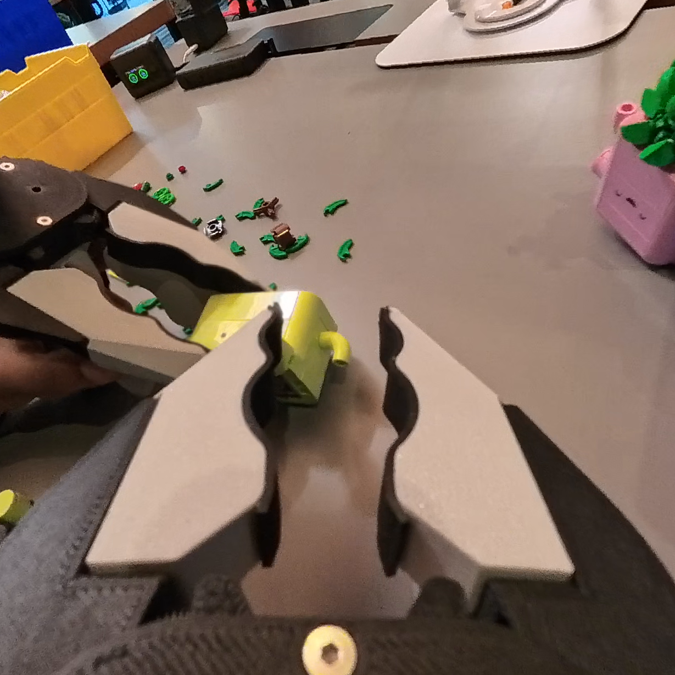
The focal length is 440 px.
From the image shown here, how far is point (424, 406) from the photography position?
9.2 centimetres

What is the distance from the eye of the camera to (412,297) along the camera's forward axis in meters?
0.24

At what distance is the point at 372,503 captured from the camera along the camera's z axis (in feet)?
0.57

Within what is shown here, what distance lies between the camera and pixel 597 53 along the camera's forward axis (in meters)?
0.33

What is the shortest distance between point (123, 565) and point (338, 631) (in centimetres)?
3.2

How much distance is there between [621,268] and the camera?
20.6cm

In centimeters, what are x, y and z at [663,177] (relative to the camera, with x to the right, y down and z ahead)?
(12.1, -5.9, 16.8)

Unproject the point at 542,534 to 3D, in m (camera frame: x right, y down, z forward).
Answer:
(0.031, 0.030, 0.066)

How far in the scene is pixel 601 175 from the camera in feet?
0.71

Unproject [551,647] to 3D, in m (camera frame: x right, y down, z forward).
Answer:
(0.026, 0.038, 0.053)

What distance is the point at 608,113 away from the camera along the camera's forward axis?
28.2cm

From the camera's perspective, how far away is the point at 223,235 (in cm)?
34.7

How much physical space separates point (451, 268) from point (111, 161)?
1.628ft

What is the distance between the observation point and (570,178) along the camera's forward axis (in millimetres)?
256
